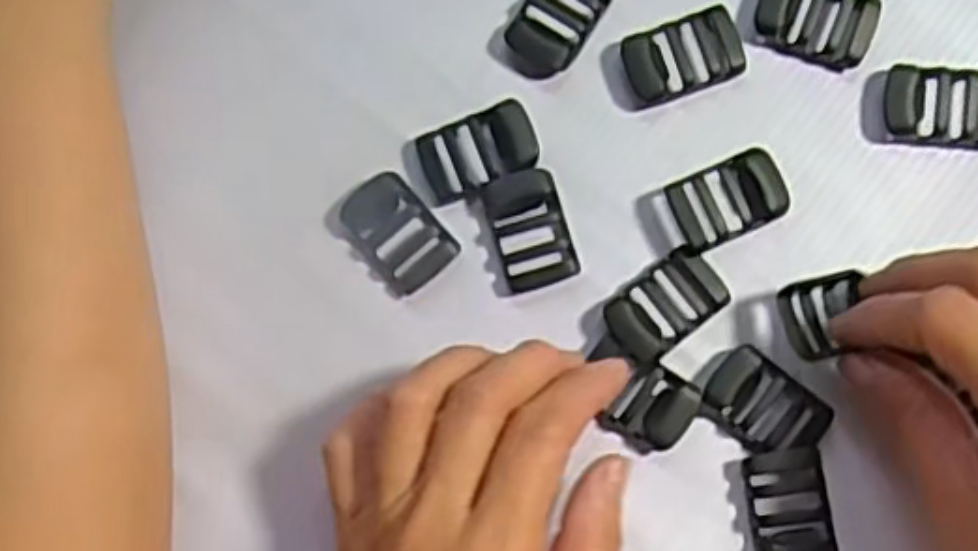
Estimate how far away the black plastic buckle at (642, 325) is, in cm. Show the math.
Edges: (616, 345), (711, 267)
Actual size ≈ 4.0 cm
Apparent size = √((711 - 616)² + (345 - 267)²) = 123 px
Focal length ≈ 1040 px
Distance = focal length · actual size / apparent size = 1040 · 4.0 / 123 = 33.8 cm
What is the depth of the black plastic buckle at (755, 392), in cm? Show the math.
Edges: (708, 362), (814, 444)
Actual size ≈ 4.3 cm
Apparent size = √((814 - 708)² + (444 - 362)²) = 134 px
Distance = focal length · actual size / apparent size = 1040 · 4.3 / 134 = 33.4 cm
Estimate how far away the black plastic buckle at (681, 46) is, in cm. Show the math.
Edges: (625, 77), (740, 36)
Actual size ≈ 4.0 cm
Apparent size = √((740 - 625)² + (77 - 36)²) = 122 px
Distance = focal length · actual size / apparent size = 1040 · 4.0 / 122 = 34.1 cm
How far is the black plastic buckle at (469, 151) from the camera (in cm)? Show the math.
Edges: (423, 175), (533, 128)
Actual size ≈ 4.0 cm
Apparent size = √((533 - 423)² + (175 - 128)²) = 120 px
Distance = focal length · actual size / apparent size = 1040 · 4.0 / 120 = 34.7 cm
